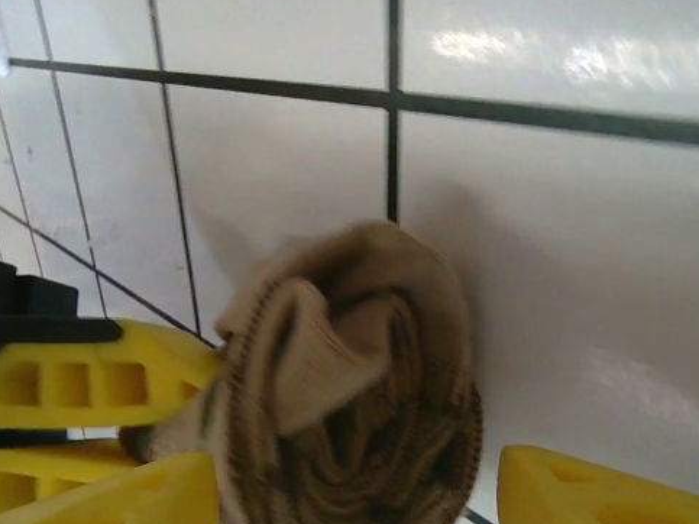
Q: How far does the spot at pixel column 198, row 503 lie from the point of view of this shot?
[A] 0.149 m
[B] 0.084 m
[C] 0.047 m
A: [B]
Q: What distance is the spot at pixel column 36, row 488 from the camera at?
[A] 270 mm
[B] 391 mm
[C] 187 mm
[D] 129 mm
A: [D]
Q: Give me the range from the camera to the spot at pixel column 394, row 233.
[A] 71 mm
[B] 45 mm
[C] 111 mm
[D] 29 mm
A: [C]
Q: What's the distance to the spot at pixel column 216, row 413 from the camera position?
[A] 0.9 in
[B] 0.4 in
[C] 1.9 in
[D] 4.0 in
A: [D]
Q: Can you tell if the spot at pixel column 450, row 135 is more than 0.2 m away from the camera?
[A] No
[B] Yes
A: [A]
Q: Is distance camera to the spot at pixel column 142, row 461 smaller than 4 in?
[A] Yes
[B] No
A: [B]
